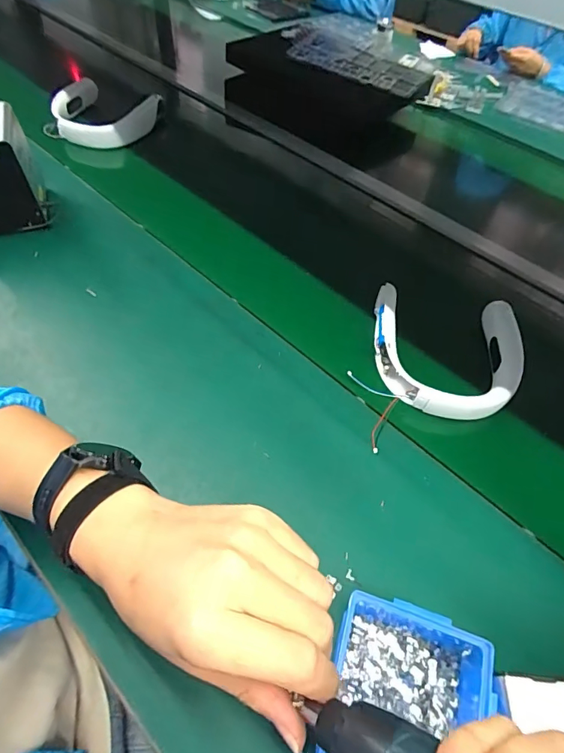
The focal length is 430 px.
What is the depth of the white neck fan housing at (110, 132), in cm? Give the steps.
Opposite edges: (50, 102), (154, 127)
Physical size ≈ 22.5 cm
Apparent size = sqrt((154 - 50)^2 + (127 - 102)^2) = 107 px
Distance = focal length * physical size / apparent size = 430 * 22.5 / 107 = 90.4 cm
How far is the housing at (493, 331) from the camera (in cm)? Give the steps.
Opposite edges: (374, 352), (524, 352)
Physical size ≈ 20.6 cm
Apparent size = 524 - 374 = 150 px
Distance = focal length * physical size / apparent size = 430 * 20.6 / 150 = 59.1 cm
